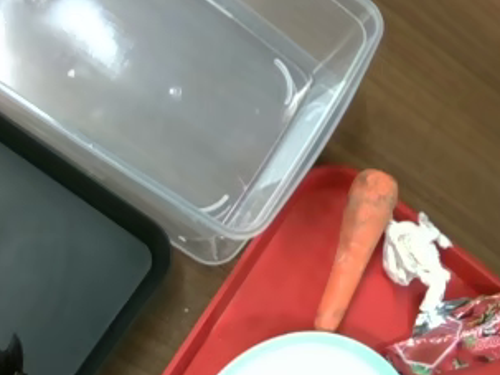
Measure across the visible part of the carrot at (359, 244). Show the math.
Physical span ≈ 11.5 cm
Edges: (338, 324), (379, 172)
Apparent span = √((379 - 338)² + (324 - 172)²) = 157 px
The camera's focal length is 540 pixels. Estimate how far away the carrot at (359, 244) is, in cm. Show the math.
Depth = focal length · physical span / apparent span = 540 · 11.5 / 157 = 39.6 cm
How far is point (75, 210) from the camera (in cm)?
36.7
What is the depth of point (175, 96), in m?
0.404
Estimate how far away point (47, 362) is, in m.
0.345
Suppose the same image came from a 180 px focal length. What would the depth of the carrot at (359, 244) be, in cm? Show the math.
Depth = focal length · physical span / apparent span = 180 · 11.5 / 157 = 13.2 cm
